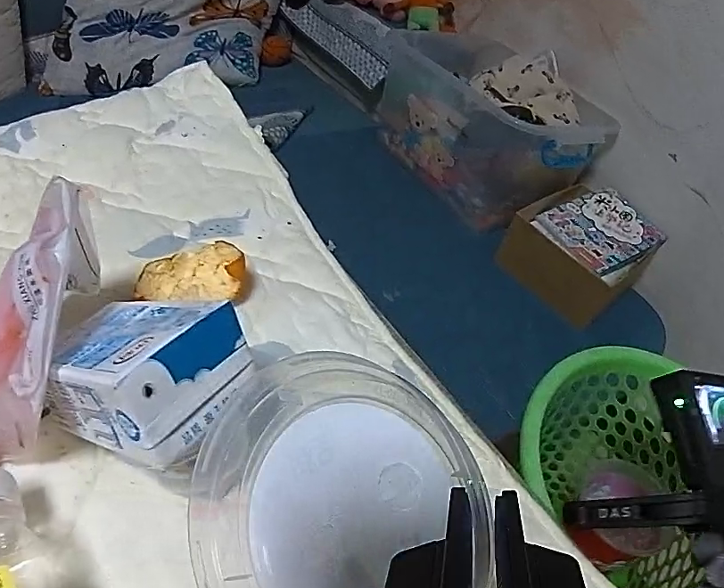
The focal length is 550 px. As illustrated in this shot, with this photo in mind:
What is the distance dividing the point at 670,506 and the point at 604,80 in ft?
3.130

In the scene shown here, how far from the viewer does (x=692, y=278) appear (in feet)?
2.961

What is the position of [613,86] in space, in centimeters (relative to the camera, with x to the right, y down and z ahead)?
(47.5, -43.0, 95.6)

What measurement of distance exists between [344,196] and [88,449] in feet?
2.590

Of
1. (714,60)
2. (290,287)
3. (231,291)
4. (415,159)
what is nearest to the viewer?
(231,291)

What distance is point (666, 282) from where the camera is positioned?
3.124 ft

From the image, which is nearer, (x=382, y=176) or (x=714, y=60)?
(x=714, y=60)

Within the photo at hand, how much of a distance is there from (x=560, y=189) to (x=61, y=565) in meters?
1.004

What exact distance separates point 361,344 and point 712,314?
33.44 inches

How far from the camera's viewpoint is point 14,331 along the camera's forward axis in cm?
21.8

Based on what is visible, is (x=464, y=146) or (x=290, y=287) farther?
(x=464, y=146)

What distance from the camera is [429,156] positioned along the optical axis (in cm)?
103.6

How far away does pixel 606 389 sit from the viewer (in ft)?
1.474

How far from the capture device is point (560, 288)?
2.850 ft

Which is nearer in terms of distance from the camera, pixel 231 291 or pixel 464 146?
pixel 231 291

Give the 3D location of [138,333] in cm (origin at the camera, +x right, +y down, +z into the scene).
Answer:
(-9.4, 1.4, 21.6)

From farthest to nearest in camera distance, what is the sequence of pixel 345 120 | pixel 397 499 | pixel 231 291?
pixel 345 120
pixel 231 291
pixel 397 499

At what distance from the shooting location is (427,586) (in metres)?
0.079

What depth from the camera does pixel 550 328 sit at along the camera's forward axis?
0.857 m

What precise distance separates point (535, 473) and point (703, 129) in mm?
817

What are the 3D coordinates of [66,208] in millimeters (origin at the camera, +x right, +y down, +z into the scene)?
(-138, -43, 226)

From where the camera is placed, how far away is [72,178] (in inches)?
15.53

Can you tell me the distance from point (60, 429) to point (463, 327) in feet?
2.108
